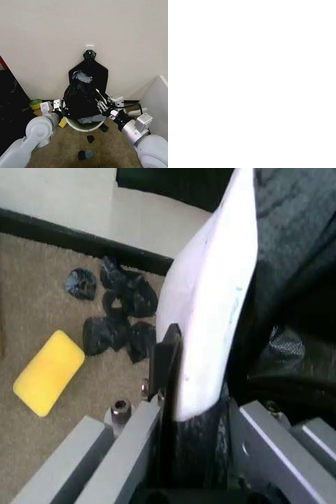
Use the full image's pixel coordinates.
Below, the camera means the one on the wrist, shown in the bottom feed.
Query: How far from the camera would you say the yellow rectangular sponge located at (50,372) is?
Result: About 0.40 meters
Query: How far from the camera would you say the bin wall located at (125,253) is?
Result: About 0.50 meters
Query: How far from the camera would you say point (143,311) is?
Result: About 0.53 meters
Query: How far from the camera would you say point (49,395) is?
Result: About 0.39 meters
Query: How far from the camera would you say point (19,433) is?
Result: About 0.37 meters
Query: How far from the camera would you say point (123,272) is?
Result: About 0.53 meters
